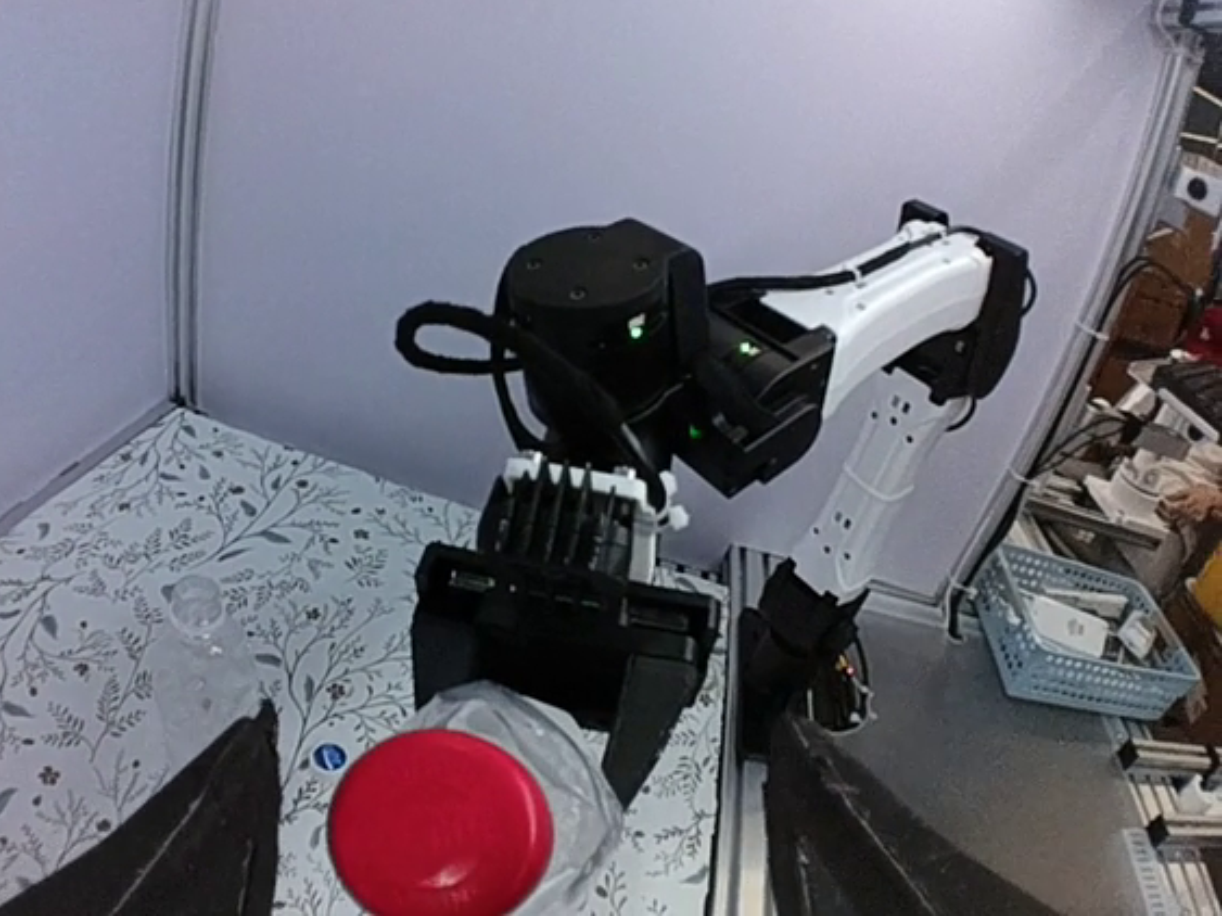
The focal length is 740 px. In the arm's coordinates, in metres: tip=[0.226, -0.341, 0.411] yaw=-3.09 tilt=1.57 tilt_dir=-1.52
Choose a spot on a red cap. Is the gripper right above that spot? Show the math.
Red cap: pixel (441, 823)
Going straight down, the gripper lands at: (520, 766)
Error right in the image ≈ -0.009 m
Error up in the image ≈ -0.008 m
Image right, in the arm's axes = (cos(yaw), sin(yaw)) = (cos(-3.09), sin(-3.09)) = (-0.999, -0.052)
Image up, in the arm's axes = (-sin(yaw), cos(yaw)) = (0.052, -0.999)
Move = error right × image right + error up × image up = -0.009 × (-0.999, -0.052) + (-0.008) × (0.052, -0.999) = (0.009, 0.008) m
Target = tip + move = (0.226, -0.341) + (0.009, 0.008) = (0.235, -0.333) m
Distance to move = √(0.009² + 0.008²) = 0.012 m
Lined up (within 0.02 m)? 0.012 < 0.02, so yes
